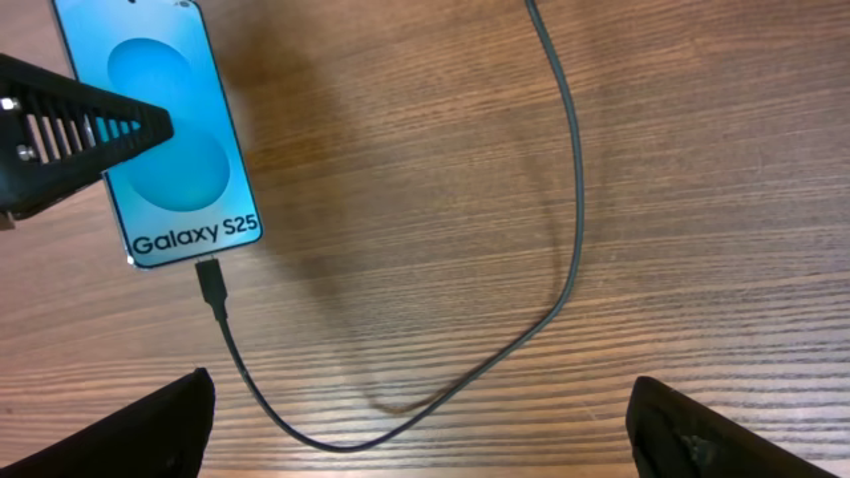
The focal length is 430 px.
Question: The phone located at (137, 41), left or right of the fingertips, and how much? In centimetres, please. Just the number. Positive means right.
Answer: -14.5

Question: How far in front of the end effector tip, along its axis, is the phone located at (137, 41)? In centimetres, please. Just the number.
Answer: 16.6

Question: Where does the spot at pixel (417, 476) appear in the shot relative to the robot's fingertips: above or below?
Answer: below

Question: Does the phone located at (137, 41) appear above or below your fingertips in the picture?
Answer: above

